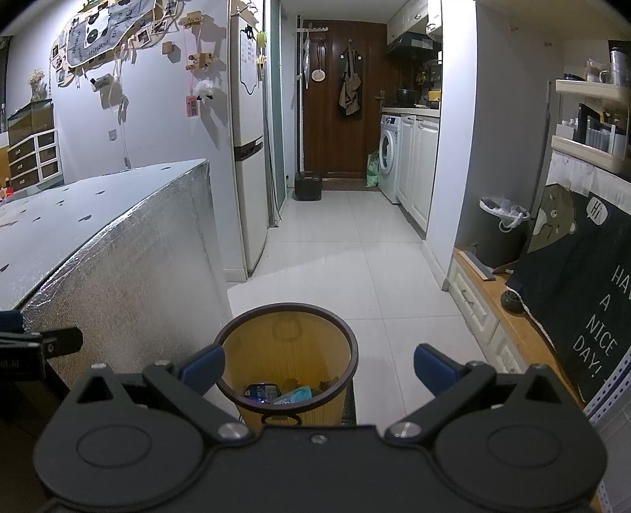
farther from viewpoint point (x=81, y=254) vs point (x=424, y=183) = point (x=424, y=183)
point (x=551, y=174) distance from viewpoint (inches) = 27.9
measured distance point (x=300, y=275) to point (x=224, y=323) (inches) = 34.0
less depth (point (x=224, y=323) vs point (x=129, y=105)) = point (x=224, y=323)
dist point (x=81, y=254) to point (x=424, y=183) (inches) = 75.4
depth reading for point (x=300, y=275) (inches) = 62.6
